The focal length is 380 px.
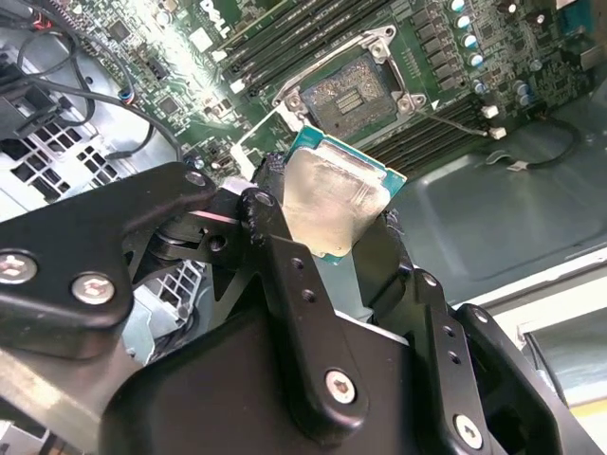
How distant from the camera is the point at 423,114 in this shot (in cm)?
29.4

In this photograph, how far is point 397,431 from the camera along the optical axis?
0.222 ft

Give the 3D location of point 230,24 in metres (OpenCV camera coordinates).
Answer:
(-0.049, -0.140, 0.260)

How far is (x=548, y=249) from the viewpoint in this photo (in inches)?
8.49

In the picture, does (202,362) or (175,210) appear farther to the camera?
(175,210)

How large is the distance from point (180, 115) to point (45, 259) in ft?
0.858

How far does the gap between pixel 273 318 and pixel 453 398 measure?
0.038 metres

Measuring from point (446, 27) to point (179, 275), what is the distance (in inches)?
11.61

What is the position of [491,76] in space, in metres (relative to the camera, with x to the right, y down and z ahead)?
(0.141, -0.111, 0.277)

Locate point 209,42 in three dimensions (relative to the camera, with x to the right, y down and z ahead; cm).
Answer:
(-6.6, -13.1, 26.7)

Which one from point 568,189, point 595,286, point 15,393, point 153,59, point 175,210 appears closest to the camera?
point 15,393

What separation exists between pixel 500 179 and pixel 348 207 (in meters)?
0.187

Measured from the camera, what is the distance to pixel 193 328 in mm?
351

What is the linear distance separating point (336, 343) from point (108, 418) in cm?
3.8

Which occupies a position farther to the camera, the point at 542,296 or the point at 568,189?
the point at 568,189

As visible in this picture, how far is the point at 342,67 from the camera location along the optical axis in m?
0.273

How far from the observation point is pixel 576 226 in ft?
0.709

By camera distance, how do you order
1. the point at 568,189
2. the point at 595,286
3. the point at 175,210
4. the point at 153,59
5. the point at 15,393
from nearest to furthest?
the point at 15,393 < the point at 175,210 < the point at 595,286 < the point at 568,189 < the point at 153,59

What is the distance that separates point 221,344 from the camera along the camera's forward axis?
66 millimetres

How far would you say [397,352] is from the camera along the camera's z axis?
3.43 inches

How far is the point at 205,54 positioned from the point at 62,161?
138 mm

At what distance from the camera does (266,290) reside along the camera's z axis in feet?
0.269
